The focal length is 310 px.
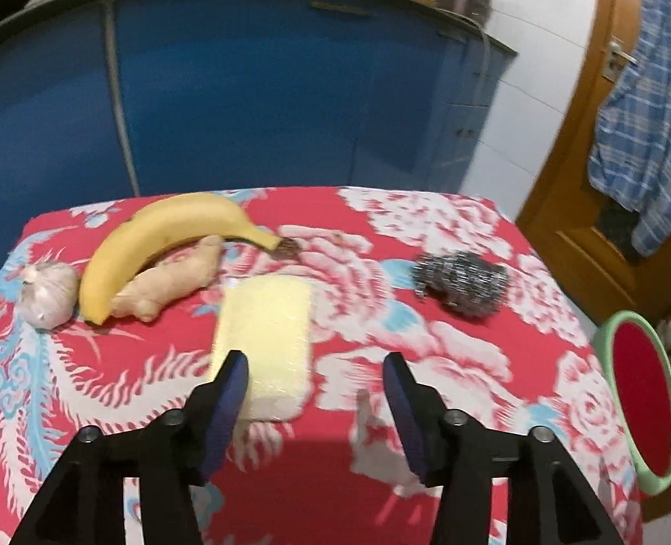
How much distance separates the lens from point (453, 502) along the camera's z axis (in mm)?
47

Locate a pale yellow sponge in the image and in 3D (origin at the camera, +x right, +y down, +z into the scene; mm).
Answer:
[265,341], at (-36, 36, 153)

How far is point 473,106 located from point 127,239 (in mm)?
1109

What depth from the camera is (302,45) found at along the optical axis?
39.1cm

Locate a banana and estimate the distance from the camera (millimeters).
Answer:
(160, 247), 194 millimeters

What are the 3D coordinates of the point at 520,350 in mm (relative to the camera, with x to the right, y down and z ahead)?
(139, 57, 195)

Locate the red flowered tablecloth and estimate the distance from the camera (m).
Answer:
(375, 509), 0.117 m

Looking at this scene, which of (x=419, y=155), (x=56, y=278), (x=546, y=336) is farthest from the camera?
(x=419, y=155)

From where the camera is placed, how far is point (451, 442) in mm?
68

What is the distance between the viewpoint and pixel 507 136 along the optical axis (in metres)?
1.016

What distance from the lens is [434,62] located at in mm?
610

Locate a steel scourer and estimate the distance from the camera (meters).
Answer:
[459, 280], 0.193 meters

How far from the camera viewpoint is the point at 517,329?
8.21 inches

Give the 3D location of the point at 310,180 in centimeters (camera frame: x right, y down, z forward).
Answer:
(-5.1, -19.3, 62.3)

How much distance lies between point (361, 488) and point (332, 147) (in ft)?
1.972

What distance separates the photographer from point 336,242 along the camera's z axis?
9.55 inches

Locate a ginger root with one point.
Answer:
(166, 280)

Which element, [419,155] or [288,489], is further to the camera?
[419,155]

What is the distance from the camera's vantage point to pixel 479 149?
3.735 feet

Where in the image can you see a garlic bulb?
[46, 291]

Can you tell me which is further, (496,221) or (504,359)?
(496,221)

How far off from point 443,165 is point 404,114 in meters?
0.399

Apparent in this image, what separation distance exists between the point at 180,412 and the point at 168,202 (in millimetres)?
176
